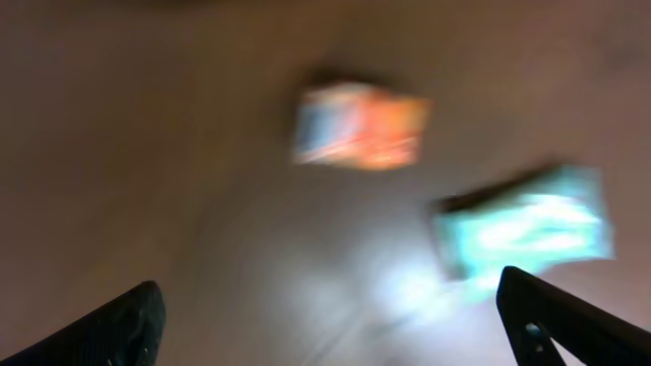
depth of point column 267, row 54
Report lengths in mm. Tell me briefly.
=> Approximately 261 mm.
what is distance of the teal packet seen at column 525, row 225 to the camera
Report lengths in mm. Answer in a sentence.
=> I'd say 285 mm.
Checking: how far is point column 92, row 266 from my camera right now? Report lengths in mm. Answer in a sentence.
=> The depth is 290 mm.
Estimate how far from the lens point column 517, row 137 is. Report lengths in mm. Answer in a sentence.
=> That's 283 mm.
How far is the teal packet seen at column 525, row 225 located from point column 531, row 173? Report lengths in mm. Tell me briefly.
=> 46 mm
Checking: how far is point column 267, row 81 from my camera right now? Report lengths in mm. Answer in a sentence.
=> It's about 265 mm away.
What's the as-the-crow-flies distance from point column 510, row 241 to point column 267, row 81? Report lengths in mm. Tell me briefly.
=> approx 248 mm
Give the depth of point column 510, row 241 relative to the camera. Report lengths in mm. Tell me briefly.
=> Looks like 287 mm.
